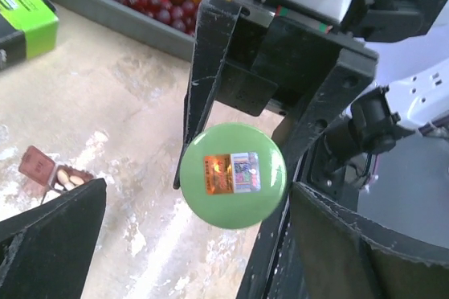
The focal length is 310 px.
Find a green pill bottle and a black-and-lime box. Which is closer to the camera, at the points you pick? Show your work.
Green pill bottle: at (232, 169), depth ≈ 14.5 cm
Black-and-lime box: at (3, 24), depth ≈ 32.6 cm
Depths: 14.5 < 32.6
Closer to the camera: green pill bottle
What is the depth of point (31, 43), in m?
0.36
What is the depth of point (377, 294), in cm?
6.9
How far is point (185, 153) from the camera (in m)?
0.15
